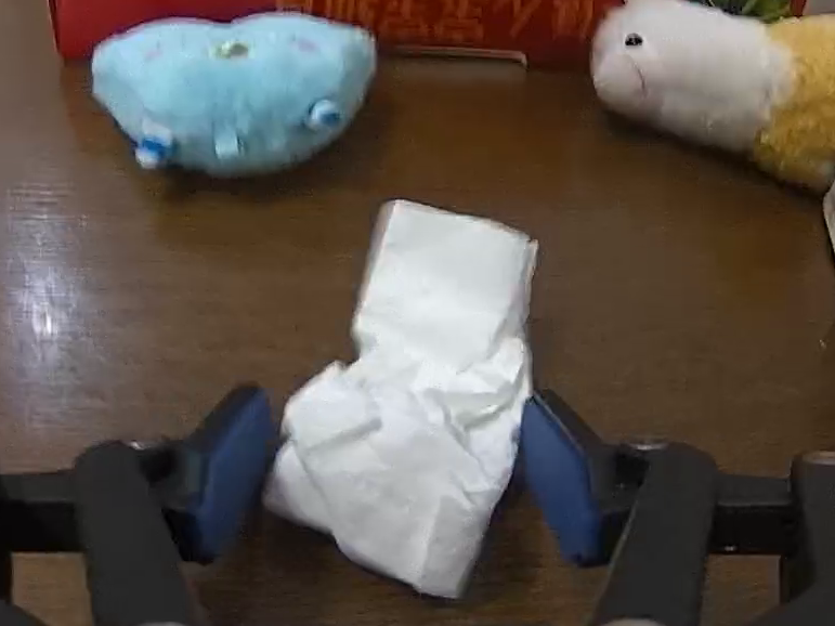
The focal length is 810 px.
<question>Would a hand coming straight in from the right edge of the frame pass the crumpled white tissue at (427, 387)'s horizontal position before reaching the light blue plush at (232, 94)'s?</question>
<answer>yes</answer>
<question>Seen from the camera, is the motion left or right when the hand shifts sideways from where the light blue plush at (232, 94) is to where the crumpled white tissue at (427, 387) is?</question>
<answer>right</answer>
<question>Suppose we store range-from-camera for the crumpled white tissue at (427, 387) and the light blue plush at (232, 94). Which gets the maximum of the two ranges, the light blue plush at (232, 94) or the crumpled white tissue at (427, 387)?</question>
<answer>the light blue plush</answer>
